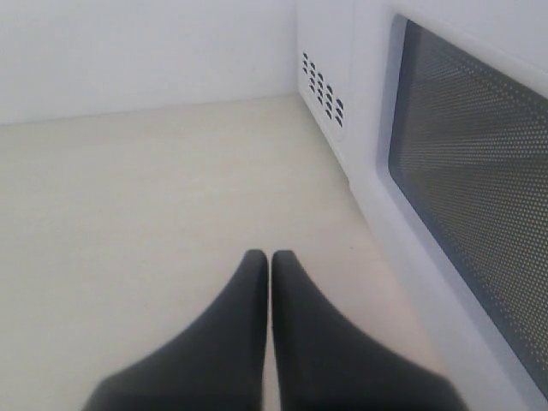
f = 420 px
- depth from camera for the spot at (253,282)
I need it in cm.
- That's 9.3 centimetres.
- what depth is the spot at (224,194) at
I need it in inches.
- Somewhere near 18.2 inches.
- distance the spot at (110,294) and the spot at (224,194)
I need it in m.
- Around 0.159 metres, point to point.
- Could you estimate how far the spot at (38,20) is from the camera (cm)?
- Approximately 55.1 centimetres.
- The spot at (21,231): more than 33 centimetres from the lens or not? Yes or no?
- yes
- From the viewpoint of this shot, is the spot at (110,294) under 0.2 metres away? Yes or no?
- no
